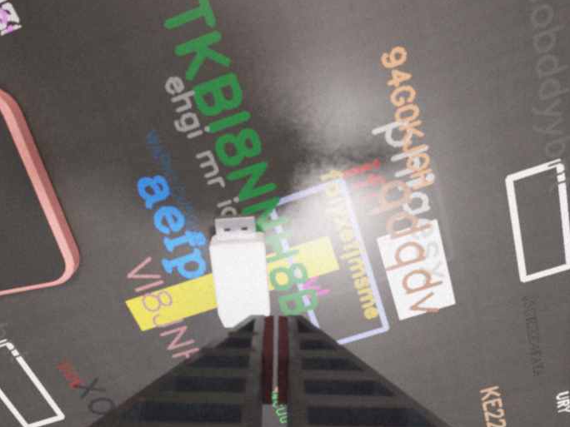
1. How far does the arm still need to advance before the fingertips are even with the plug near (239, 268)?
4.2 cm
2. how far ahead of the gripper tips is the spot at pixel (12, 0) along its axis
5.0 cm
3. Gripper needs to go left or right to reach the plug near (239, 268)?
Left
